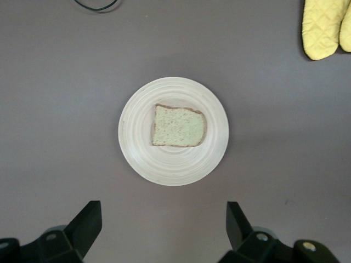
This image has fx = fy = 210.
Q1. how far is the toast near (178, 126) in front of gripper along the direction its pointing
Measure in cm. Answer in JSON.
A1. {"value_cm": 43.2}

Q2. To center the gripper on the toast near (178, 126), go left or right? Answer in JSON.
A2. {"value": "right"}

